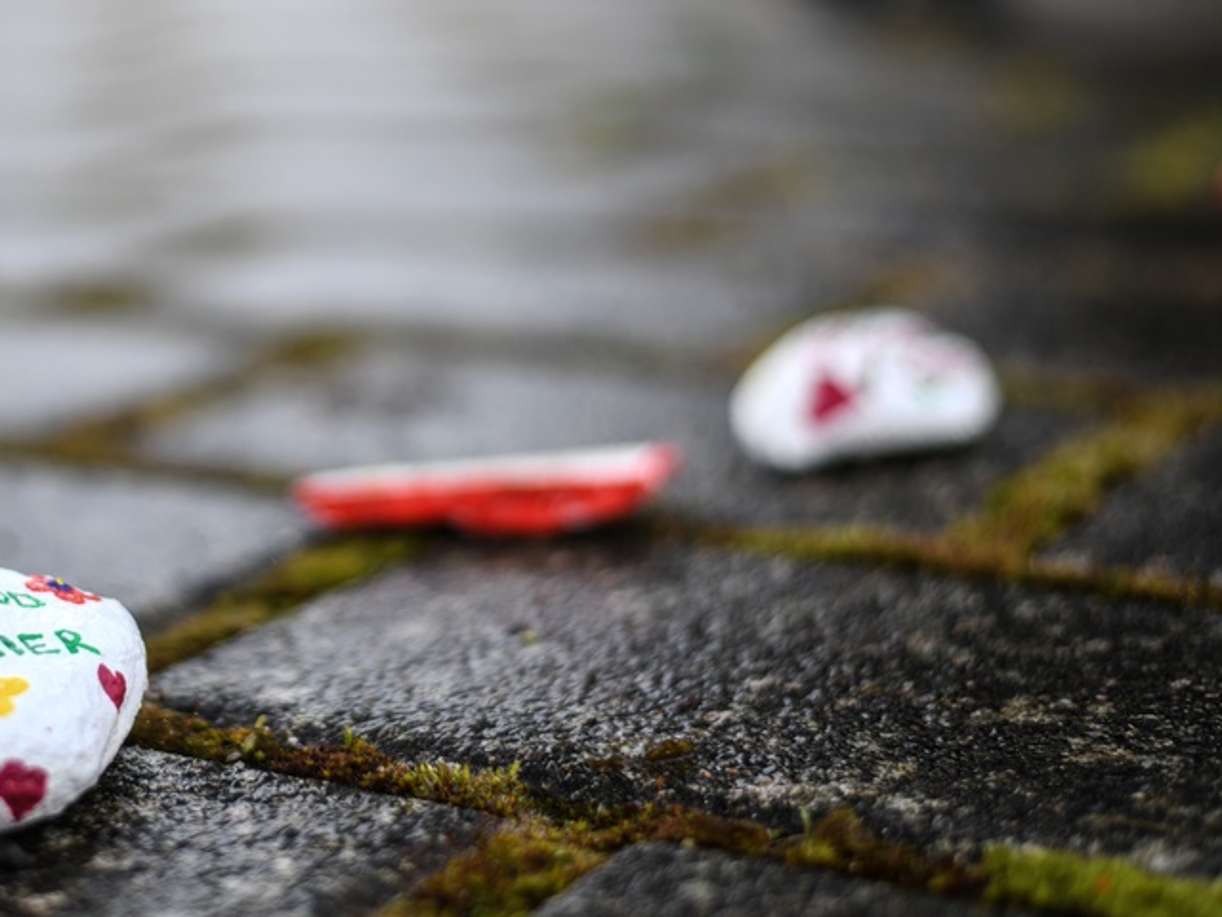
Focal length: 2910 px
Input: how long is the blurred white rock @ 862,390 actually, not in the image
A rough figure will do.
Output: It's about 63 mm long.
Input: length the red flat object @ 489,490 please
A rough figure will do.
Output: About 84 mm.
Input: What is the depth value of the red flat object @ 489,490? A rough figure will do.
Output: 655 mm, roughly.
